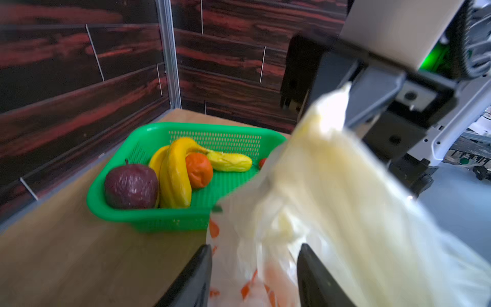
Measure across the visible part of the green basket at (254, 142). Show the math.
Physical size ≈ 24.0 cm
Opposite edges: (183, 230), (188, 123)
Size in pixels = sqrt((188 - 183)^2 + (230 - 123)^2) = 107 px
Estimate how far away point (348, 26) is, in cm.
11.2
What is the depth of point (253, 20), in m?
0.548
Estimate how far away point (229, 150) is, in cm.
47.6
